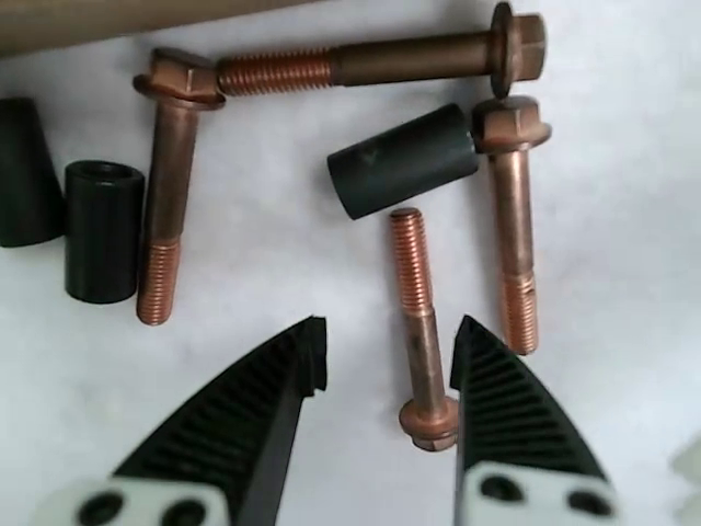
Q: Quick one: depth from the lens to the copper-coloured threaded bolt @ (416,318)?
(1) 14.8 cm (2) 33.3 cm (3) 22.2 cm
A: 1
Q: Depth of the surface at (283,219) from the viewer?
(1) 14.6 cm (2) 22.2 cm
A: 1
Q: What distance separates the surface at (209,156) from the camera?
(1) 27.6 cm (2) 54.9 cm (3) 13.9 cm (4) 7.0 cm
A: 3
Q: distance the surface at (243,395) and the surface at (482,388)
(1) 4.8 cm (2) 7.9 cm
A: 1
